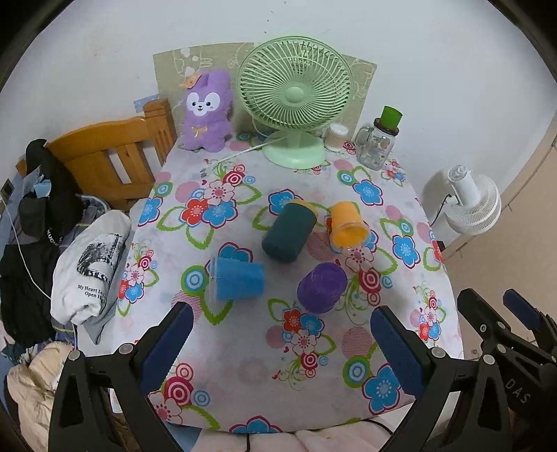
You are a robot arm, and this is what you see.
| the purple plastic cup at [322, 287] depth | 0.28 m |
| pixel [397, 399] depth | 0.26 m |
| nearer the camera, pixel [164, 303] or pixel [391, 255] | pixel [164, 303] |
